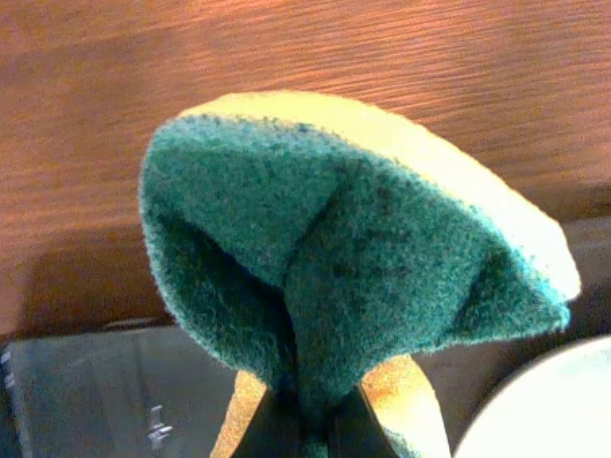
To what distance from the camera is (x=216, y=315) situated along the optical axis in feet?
0.263

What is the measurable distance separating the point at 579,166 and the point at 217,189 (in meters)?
0.198

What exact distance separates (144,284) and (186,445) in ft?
0.297

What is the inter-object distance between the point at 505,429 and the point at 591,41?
0.637 ft

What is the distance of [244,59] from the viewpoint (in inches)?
8.39

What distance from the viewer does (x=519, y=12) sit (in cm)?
19.9

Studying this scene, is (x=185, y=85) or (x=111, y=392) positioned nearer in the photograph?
(x=185, y=85)

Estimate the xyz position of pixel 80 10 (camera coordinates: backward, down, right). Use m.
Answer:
(-0.218, -0.108, -0.111)

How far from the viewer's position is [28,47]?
0.729ft

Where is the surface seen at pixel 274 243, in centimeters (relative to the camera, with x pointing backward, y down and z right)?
(-7.7, 0.3, -0.5)

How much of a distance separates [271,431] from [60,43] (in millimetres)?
231

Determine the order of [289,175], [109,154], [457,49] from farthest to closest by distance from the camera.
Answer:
[109,154], [457,49], [289,175]

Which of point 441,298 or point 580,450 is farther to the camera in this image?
point 580,450

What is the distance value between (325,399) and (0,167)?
0.770ft

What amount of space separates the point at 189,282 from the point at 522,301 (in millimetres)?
57

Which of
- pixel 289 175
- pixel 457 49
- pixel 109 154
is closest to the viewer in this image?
pixel 289 175

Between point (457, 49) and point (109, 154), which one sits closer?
point (457, 49)

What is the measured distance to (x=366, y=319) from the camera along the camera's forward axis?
7.4cm

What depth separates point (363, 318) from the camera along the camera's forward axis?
7.4cm

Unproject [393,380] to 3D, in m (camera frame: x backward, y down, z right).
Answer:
(-0.104, 0.036, 0.021)

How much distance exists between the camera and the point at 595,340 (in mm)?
207

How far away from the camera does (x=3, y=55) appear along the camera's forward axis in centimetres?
22.4

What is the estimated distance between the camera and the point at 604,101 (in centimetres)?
19.9
